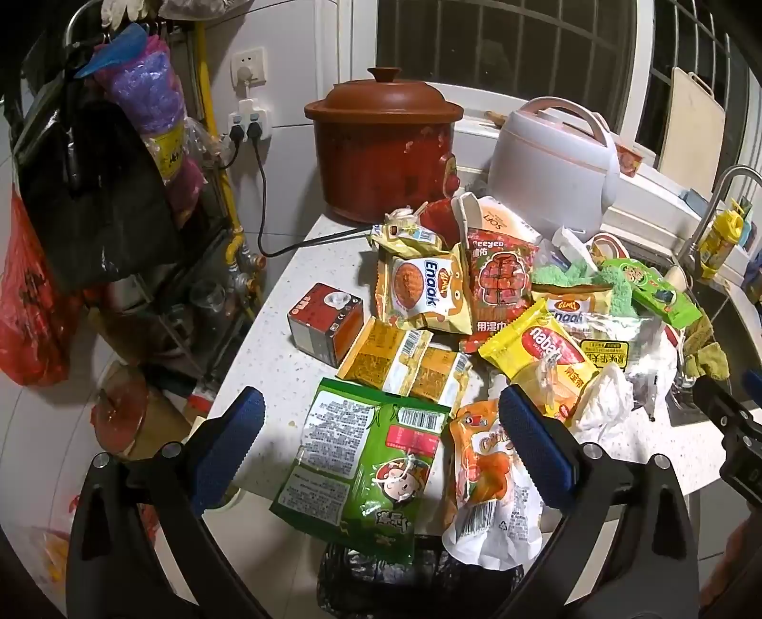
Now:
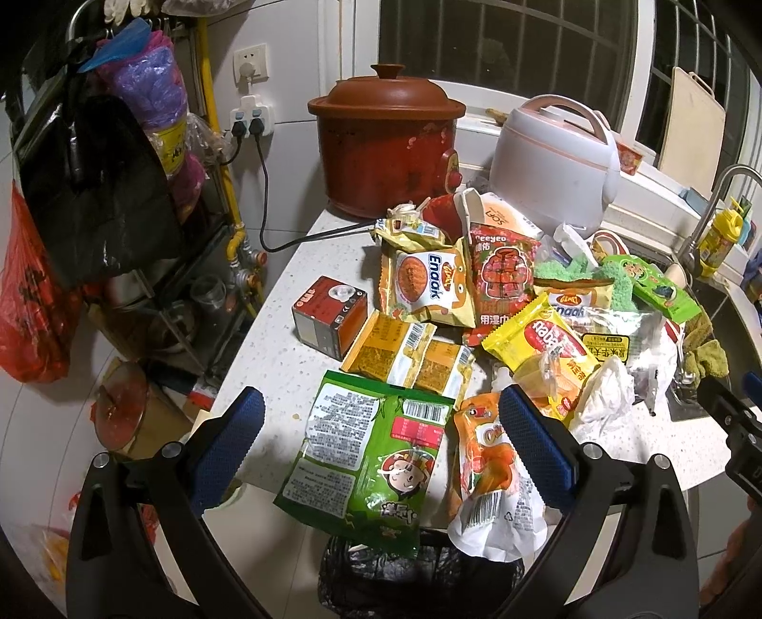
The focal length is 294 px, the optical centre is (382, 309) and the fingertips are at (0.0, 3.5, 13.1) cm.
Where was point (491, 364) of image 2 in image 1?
[488, 371]
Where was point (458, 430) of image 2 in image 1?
[454, 438]
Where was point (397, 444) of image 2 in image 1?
[392, 452]
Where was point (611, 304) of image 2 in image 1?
[610, 309]
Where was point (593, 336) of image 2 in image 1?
[592, 343]
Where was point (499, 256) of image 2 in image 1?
[496, 262]
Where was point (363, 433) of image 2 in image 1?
[358, 441]
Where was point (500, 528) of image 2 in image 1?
[495, 537]
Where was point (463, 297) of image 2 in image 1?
[459, 304]
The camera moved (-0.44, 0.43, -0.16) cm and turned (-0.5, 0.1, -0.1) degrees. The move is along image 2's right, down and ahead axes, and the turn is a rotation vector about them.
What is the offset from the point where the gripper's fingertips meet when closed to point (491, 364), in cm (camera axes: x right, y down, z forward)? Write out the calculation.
Same point in image 1: (488, 371)
Lens distortion: small
With the camera's turn undone = (488, 371) rotated by (0.5, -0.1, 0.1) degrees = (487, 368)
Disparity in x = 487 − 491 = -4 px, too small to triangulate
Depth by eye ≈ 26.6 cm
Right of the camera ≈ 10.5 cm
Down from the camera ≈ 5.2 cm
From the fingertips = (right, down, depth) − fingertips = (10.5, 5.2, 26.6) − (0.0, 3.5, 13.1) = (10.5, 1.7, 13.5) cm
If I closed now, would that point be between the fingertips? no
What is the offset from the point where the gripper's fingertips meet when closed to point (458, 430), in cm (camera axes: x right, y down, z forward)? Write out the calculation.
Same point in image 1: (454, 438)
Lens distortion: small
With the camera's turn undone = (454, 438) rotated by (0.5, -0.1, 0.1) degrees = (453, 435)
Disparity in x = 453 − 458 = -5 px, too small to triangulate
Depth by eye ≈ 20.8 cm
Right of the camera ≈ 5.9 cm
Down from the camera ≈ 9.3 cm
From the fingertips = (right, down, depth) − fingertips = (5.9, 9.3, 20.8) − (0.0, 3.5, 13.1) = (5.9, 5.8, 7.7) cm
If I closed now, would that point be between the fingertips? no
